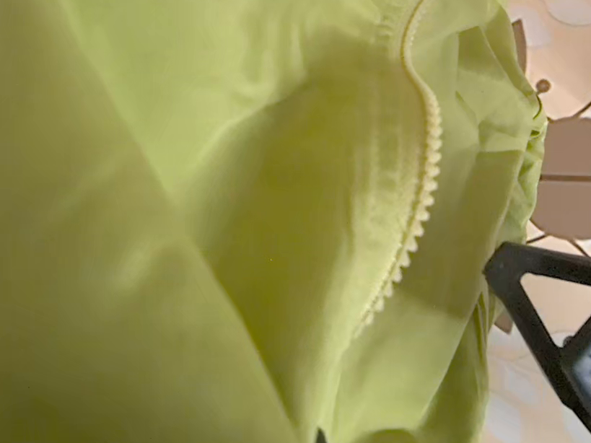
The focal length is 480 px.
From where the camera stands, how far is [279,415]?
6.4cm

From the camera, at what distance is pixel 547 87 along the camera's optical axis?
64.7 centimetres

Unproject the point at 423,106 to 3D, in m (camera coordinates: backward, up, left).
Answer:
(-0.097, 0.022, -0.026)

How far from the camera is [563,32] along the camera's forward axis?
635 millimetres

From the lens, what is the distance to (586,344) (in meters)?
0.143

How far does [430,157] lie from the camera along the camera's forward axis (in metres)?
0.095

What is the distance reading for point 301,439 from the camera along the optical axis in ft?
0.253

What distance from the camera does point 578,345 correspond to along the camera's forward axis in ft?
0.474

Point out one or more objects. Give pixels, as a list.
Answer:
- jacket fabric (157, 198)

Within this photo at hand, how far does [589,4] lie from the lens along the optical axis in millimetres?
622
